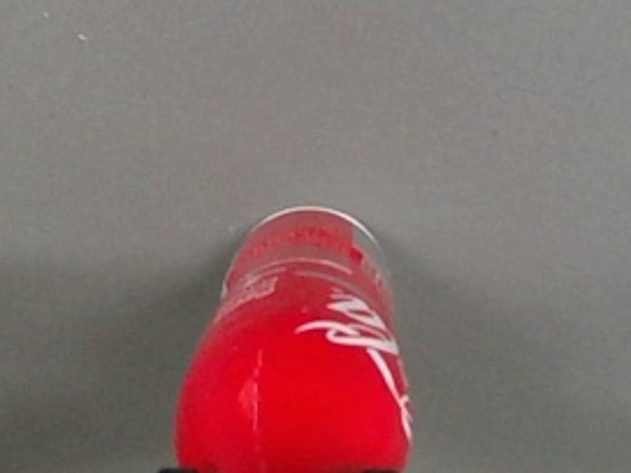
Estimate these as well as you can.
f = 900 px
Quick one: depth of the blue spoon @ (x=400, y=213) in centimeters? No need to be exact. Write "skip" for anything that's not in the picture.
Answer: skip
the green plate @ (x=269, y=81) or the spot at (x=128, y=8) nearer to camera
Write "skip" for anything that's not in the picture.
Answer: skip
